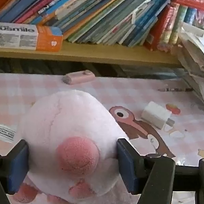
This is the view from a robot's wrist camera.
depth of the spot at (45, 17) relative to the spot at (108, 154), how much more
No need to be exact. 43 cm
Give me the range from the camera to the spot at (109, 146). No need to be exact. 13 cm
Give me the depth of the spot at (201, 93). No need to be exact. 58 cm
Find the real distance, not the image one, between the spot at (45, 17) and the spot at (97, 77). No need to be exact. 19 cm
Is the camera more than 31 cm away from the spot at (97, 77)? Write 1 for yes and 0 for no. 1
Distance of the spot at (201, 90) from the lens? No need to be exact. 58 cm
